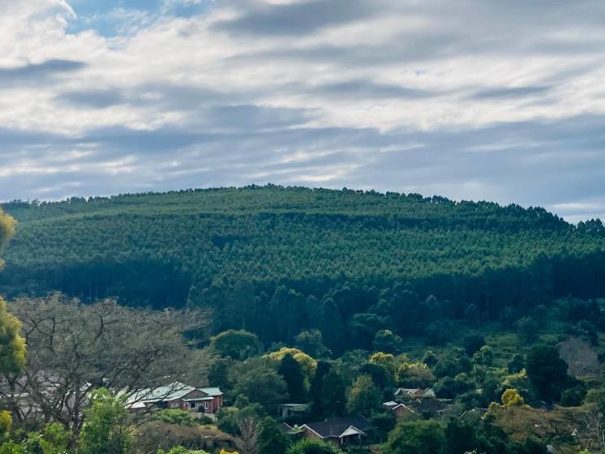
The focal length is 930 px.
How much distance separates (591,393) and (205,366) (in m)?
21.8

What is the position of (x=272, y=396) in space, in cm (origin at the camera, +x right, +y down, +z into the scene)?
(-172, 1009, 5598)

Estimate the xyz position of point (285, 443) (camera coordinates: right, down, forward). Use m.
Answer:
(-0.71, 9.55, 41.66)

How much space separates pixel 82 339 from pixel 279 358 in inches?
1379

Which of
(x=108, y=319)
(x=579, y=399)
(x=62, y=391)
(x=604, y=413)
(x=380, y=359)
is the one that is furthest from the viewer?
(x=380, y=359)

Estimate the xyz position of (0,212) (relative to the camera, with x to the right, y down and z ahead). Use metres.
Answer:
(-5.68, -0.28, 18.02)

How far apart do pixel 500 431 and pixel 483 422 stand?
105 inches

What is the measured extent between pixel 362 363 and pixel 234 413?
23.1m

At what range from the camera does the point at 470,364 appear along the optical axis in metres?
70.3

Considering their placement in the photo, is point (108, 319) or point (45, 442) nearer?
point (45, 442)

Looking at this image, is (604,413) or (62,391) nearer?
(62,391)

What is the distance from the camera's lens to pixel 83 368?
87.9 ft

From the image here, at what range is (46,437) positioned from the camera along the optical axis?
1787cm

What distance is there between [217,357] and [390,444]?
24.6 meters

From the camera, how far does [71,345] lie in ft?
90.6

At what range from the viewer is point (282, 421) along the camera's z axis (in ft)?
187

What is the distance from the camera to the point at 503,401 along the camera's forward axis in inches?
2100

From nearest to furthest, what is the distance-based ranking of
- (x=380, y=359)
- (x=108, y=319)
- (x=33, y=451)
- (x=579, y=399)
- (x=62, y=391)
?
(x=33, y=451)
(x=62, y=391)
(x=108, y=319)
(x=579, y=399)
(x=380, y=359)

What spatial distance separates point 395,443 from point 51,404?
15.5 m

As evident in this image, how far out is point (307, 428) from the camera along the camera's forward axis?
5375 cm

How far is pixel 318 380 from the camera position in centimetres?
5937

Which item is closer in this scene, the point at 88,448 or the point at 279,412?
the point at 88,448

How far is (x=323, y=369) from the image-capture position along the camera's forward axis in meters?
60.8
